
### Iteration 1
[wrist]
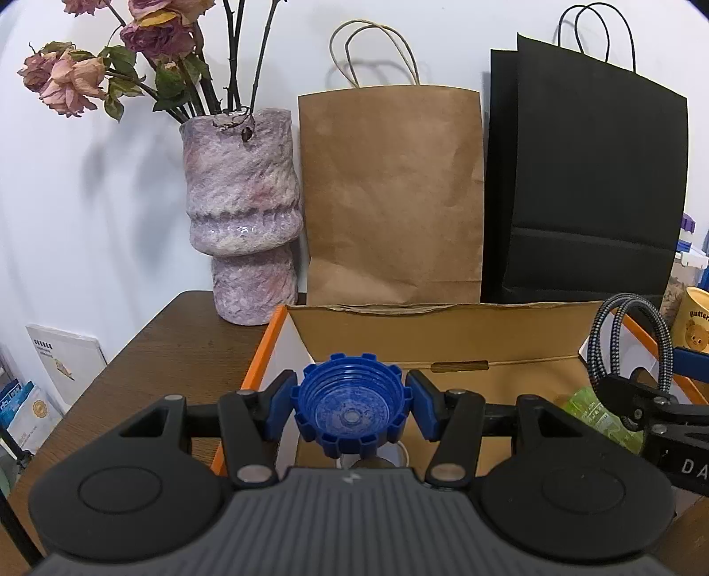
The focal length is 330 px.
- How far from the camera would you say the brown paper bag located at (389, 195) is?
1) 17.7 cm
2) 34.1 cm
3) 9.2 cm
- 2)
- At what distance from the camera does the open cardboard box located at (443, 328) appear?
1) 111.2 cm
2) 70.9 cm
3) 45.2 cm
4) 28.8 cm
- 4)
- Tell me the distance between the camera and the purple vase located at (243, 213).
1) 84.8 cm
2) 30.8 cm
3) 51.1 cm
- 2)
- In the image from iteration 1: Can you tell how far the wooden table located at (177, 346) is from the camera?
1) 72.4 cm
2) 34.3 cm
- 2)

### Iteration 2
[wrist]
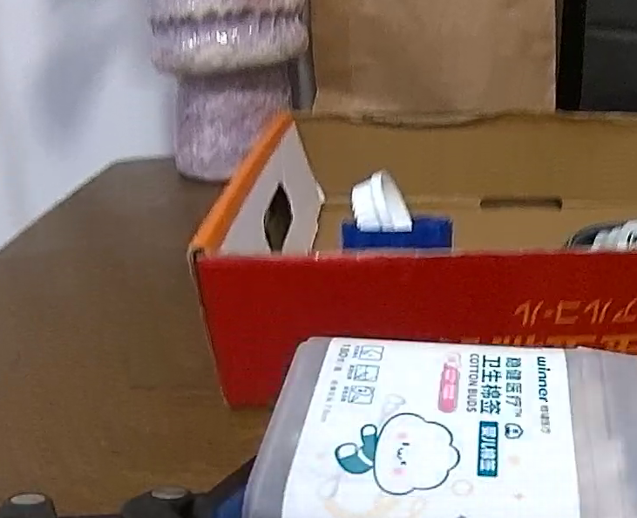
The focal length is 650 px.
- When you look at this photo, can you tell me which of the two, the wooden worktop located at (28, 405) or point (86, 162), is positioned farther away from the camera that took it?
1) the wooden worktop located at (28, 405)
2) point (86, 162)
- 2)
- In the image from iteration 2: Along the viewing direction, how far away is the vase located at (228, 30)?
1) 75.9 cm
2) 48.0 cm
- 2)
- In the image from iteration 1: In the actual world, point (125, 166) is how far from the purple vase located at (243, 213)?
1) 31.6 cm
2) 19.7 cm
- 1)
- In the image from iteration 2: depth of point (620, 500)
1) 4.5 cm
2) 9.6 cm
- 2)
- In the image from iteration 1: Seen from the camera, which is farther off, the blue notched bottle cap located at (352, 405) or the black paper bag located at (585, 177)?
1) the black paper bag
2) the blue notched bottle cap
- 1)
